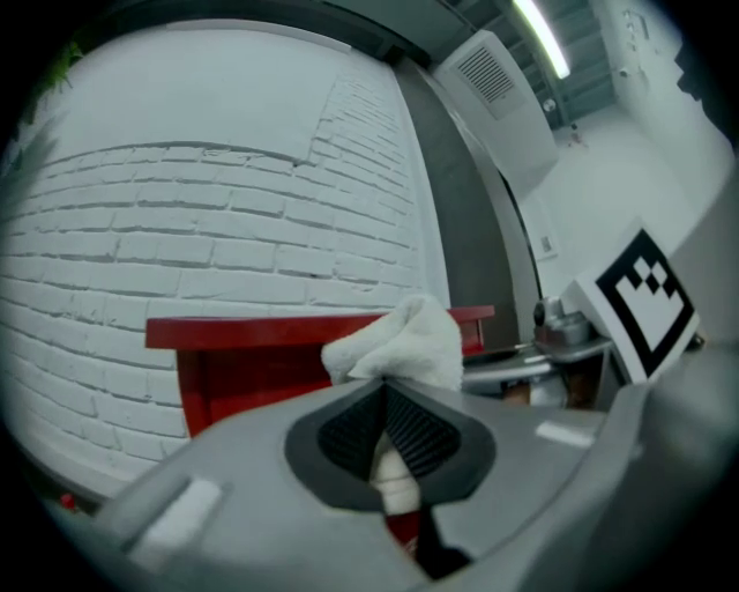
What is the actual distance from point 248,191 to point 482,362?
50.1cm

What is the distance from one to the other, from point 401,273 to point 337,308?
21.3 centimetres

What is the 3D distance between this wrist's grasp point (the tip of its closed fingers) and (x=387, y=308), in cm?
33.2

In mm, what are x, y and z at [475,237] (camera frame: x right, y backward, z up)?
(292, -457, 163)

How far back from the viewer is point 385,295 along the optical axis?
1.460 feet

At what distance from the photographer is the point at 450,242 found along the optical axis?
0.532 m

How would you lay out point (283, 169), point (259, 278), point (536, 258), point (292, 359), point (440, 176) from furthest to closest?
point (536, 258), point (440, 176), point (283, 169), point (259, 278), point (292, 359)

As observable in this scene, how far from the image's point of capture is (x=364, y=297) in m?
0.411

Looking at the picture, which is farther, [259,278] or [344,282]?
[344,282]

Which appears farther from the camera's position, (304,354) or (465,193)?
(465,193)

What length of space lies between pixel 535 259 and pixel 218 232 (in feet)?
9.437

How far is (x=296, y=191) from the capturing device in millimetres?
364

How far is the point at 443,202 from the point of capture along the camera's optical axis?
0.556 metres

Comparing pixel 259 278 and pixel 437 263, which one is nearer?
pixel 259 278

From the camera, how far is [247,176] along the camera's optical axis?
0.997ft

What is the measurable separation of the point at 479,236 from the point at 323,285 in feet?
1.456

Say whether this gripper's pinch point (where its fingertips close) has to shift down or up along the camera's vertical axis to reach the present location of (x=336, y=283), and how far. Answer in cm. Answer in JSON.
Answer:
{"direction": "up", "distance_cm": 7.4}

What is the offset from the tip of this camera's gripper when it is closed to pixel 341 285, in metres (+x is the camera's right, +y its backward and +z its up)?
(-0.085, -0.277, 0.072)

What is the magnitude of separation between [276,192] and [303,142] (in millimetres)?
206

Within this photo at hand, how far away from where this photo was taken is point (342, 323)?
0.367 feet

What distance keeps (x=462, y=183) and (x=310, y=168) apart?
1.564 feet

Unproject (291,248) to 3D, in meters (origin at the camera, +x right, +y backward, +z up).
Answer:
(-0.177, -0.341, 0.096)

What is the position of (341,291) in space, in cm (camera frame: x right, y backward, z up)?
(-7.6, -38.4, 0.3)

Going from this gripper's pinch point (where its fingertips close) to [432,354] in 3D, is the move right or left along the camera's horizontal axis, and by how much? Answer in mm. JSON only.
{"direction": "right", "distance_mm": 29}

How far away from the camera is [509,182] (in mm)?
1985

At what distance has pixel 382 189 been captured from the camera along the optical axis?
51.7cm

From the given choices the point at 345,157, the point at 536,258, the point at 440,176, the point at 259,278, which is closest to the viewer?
the point at 259,278
